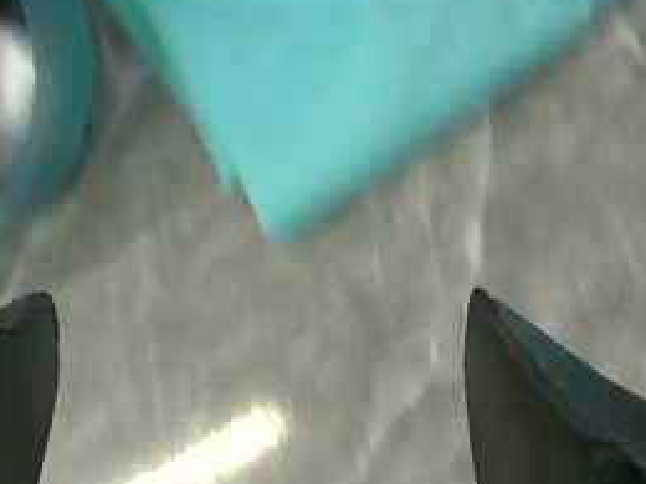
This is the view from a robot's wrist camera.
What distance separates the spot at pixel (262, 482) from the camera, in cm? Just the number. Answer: 41.5
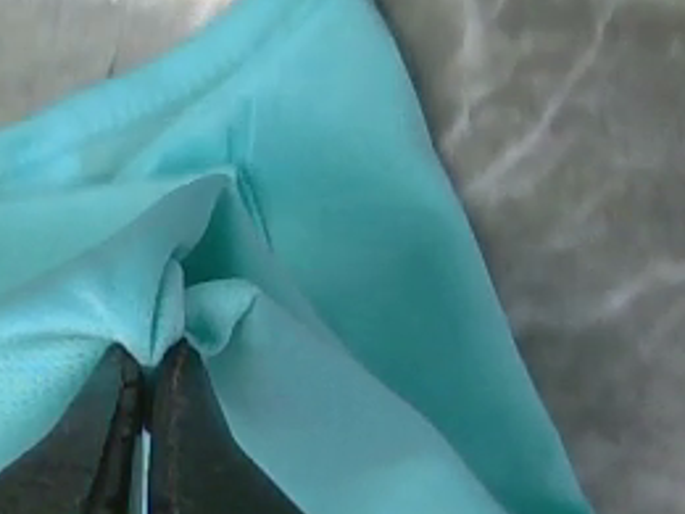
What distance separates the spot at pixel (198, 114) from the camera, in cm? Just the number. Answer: 25.8
